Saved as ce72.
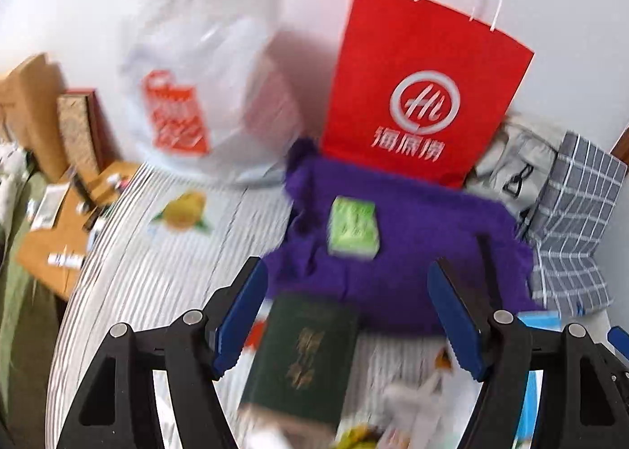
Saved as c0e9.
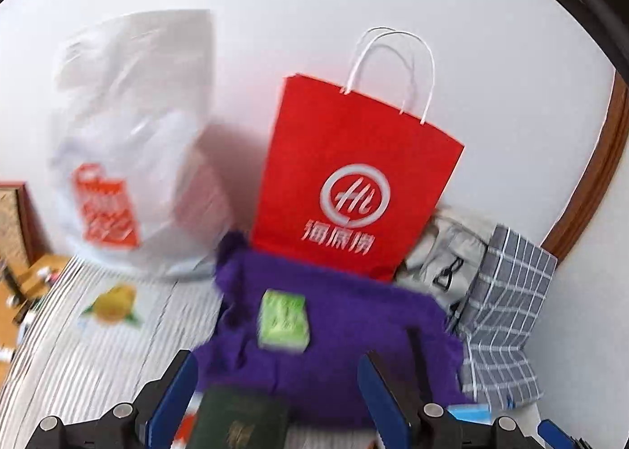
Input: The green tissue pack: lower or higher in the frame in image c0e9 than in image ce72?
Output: Lower.
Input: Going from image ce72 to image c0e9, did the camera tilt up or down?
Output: Up.
